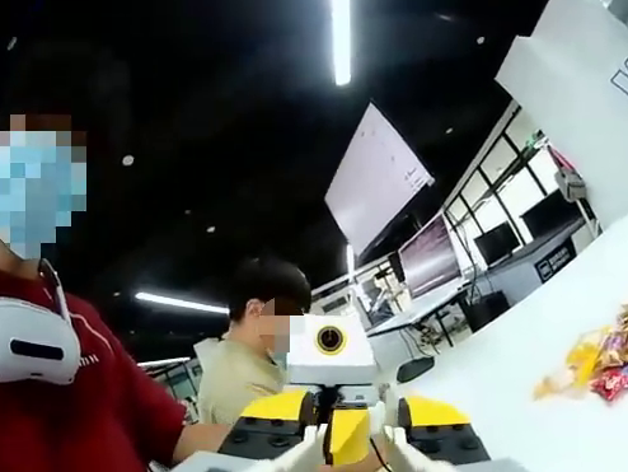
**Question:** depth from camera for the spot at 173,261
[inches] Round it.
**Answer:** 130 in.

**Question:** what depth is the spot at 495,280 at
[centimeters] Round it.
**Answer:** 222 cm.

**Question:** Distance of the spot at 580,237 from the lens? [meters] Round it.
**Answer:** 1.55 m.

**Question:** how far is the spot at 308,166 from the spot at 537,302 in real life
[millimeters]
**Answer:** 2688 mm.

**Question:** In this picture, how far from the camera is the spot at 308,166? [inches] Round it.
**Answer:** 116 in.

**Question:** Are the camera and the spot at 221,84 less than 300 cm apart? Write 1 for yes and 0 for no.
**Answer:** 1

